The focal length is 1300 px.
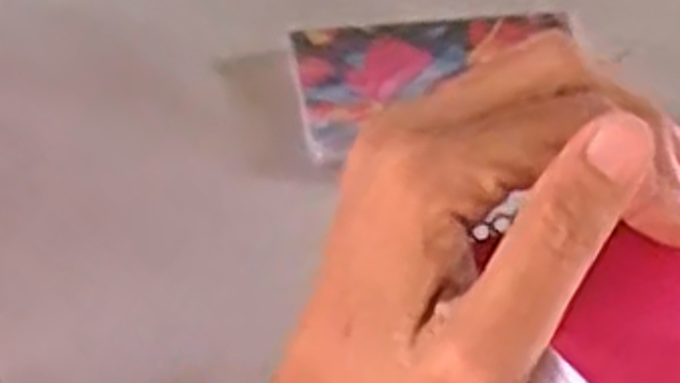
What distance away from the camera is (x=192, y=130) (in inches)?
31.64

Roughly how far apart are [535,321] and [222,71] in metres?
0.59

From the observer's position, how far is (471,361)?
0.27 m

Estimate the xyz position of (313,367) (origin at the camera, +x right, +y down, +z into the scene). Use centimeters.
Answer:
(-0.6, 4.1, 30.2)

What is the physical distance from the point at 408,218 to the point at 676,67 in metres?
0.56

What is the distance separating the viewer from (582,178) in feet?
0.89

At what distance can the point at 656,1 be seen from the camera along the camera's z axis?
2.923 ft

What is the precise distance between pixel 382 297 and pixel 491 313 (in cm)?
2.9

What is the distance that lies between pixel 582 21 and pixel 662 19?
0.184ft

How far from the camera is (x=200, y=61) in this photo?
845mm

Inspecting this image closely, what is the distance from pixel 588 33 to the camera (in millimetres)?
844

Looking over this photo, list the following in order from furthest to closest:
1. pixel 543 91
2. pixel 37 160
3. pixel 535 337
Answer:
pixel 37 160, pixel 543 91, pixel 535 337

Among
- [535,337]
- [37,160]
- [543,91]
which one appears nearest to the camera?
[535,337]

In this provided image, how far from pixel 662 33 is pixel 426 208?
1.981 ft

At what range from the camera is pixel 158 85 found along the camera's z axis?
0.83 meters

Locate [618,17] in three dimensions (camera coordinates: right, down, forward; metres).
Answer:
(0.186, -0.117, 0.866)

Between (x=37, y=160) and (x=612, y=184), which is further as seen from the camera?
(x=37, y=160)

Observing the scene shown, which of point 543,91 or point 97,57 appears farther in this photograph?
point 97,57

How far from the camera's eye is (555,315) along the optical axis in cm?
27.1

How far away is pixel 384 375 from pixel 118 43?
0.60 m

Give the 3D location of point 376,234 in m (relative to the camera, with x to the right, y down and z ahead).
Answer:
(0.008, 0.010, 0.291)

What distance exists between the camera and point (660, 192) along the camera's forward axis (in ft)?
0.96
